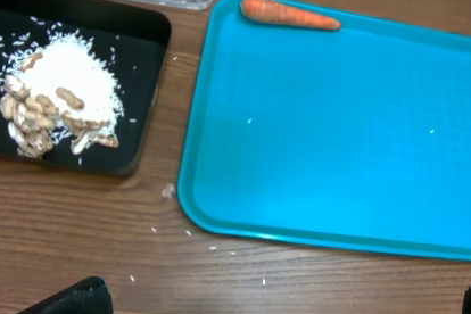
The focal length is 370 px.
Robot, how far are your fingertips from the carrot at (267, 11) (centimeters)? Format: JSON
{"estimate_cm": 40.9}

